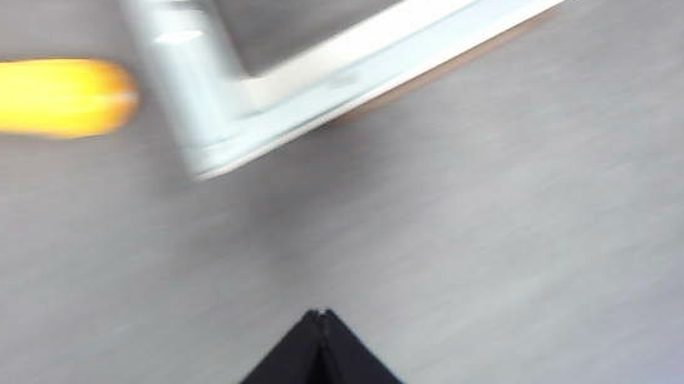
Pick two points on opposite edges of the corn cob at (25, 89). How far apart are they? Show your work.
True span ≈ 4.3 cm
Opposite edges: (25, 60), (25, 133)
Span in pixels = 133 - 60 = 73 px
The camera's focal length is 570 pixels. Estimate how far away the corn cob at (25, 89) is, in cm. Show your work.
Depth = focal length * true span / span in pixels = 570 * 4.3 / 73 = 33.6 cm
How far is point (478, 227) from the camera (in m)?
0.326
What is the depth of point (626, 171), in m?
0.325
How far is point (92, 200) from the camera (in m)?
0.354
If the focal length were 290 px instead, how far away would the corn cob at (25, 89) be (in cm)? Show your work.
Depth = focal length * true span / span in pixels = 290 * 4.3 / 73 = 17.1 cm
